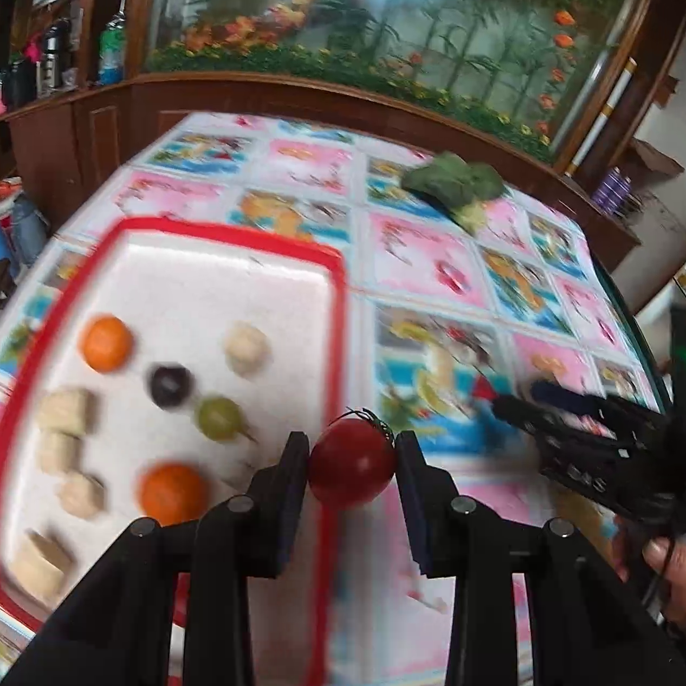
Input: Asked which side of the tomato at (353, 461) the orange at (106, 342) is on, which answer would be the truth, right or left?
Output: left
Input: From the camera's view, does putting your hand on the left side of the orange at (106, 342) and pushing move the orange at (106, 342) toward the tomato at (353, 461)?
Output: yes
Input: Scanning this photo from bottom to top, which do you reach first, the orange at (106, 342) or the tomato at (353, 461)?
Output: the tomato
Input: If something struck the red-rimmed white tray at (179, 280) on its right as seen in the photo, would the red-rimmed white tray at (179, 280) move toward the edge or the middle of the frame?
Output: the edge
